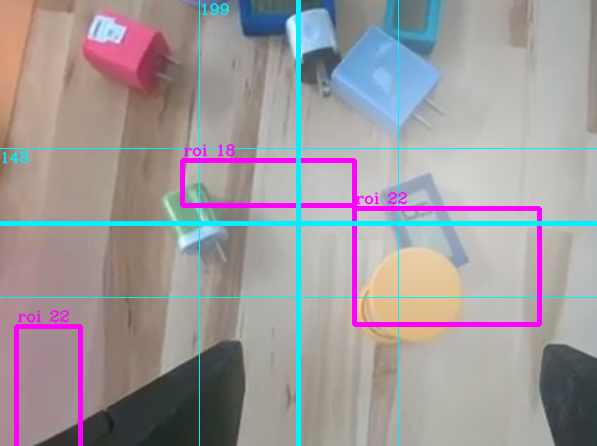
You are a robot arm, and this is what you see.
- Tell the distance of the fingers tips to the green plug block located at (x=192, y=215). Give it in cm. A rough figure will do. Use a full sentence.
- Distance from the claw tips to the green plug block located at (x=192, y=215) is estimated at 24 cm.
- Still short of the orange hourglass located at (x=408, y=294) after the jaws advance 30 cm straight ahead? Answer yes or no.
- No.
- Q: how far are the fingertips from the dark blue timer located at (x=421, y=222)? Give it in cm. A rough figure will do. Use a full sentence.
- Measured at the fingertips, my distance to the dark blue timer located at (x=421, y=222) is 25 cm.
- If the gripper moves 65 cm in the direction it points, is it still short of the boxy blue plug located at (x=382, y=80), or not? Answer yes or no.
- No.
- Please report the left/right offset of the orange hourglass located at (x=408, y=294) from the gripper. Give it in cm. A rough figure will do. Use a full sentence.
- The sideways correction needed to align the end effector with the orange hourglass located at (x=408, y=294) is 2 cm right.
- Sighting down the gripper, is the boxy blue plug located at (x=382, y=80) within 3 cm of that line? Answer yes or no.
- No.
